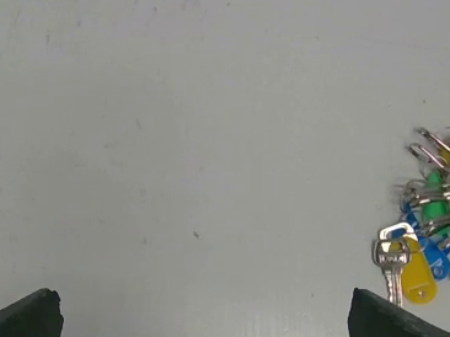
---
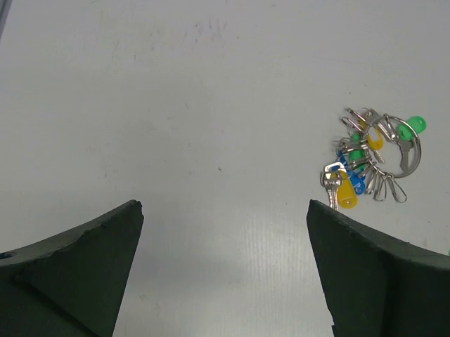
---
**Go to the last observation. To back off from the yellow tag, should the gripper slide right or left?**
left

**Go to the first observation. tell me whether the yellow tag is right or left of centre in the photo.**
right

